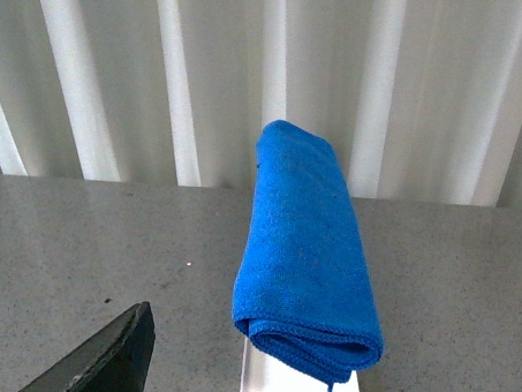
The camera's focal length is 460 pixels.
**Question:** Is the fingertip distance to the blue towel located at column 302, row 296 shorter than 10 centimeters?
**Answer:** no

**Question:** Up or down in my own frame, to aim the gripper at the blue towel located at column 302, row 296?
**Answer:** down

